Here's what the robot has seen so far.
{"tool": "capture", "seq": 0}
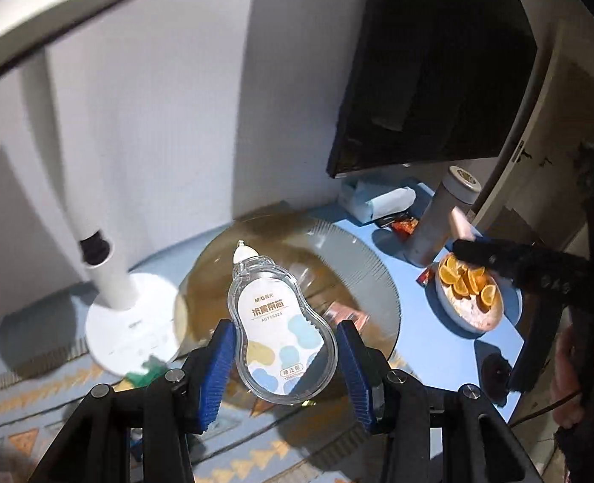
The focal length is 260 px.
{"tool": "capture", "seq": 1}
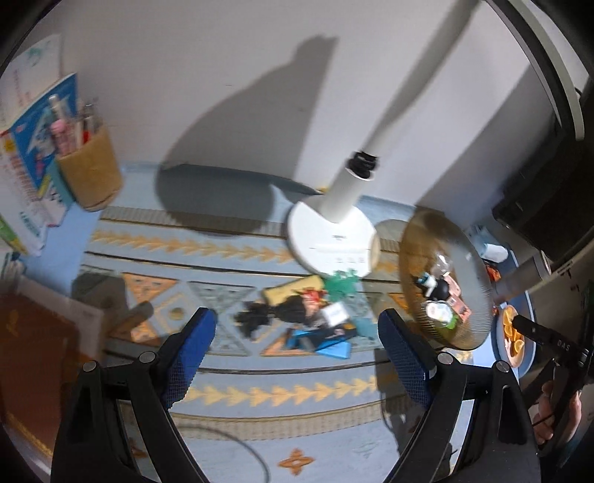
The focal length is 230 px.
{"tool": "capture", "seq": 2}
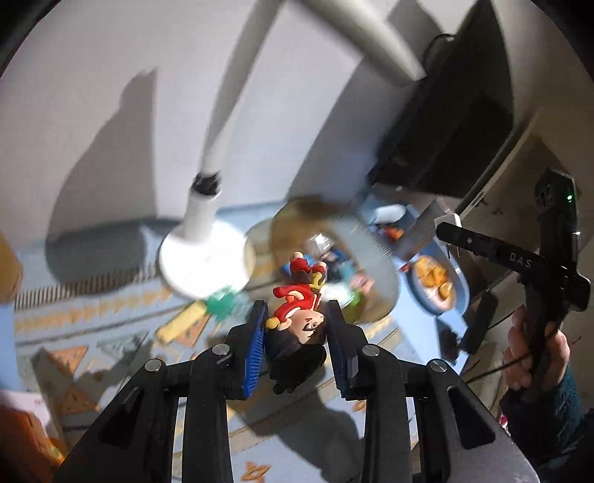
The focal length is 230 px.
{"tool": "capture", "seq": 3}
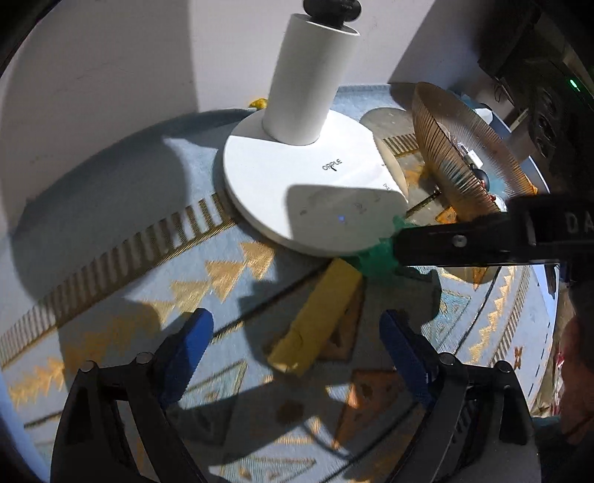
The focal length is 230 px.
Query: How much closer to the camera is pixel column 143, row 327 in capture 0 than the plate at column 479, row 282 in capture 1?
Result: 79 mm
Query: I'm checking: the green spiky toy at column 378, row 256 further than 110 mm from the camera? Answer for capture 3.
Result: yes
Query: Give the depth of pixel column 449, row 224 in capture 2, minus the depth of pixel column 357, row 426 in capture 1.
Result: -46 mm
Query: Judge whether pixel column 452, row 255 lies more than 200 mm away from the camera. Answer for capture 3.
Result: no
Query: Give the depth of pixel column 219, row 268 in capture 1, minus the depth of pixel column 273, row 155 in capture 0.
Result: -99 mm
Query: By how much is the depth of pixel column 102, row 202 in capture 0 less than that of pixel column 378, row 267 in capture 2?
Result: 204 mm
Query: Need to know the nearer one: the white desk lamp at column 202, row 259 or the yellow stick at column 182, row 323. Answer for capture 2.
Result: the yellow stick
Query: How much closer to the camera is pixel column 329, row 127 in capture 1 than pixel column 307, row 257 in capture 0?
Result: 136 mm
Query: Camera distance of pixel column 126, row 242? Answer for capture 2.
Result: 308 mm
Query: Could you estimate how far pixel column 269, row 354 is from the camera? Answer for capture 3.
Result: 117 mm
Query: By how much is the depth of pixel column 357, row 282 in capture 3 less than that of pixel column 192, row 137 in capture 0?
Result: 146 mm
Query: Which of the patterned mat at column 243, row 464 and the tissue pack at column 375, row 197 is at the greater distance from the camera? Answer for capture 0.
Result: the tissue pack
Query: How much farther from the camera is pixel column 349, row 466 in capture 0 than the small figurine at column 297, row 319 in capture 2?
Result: 108 mm
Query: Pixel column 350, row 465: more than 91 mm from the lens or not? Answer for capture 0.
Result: yes
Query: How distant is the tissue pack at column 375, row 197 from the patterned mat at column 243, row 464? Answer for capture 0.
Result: 493 mm
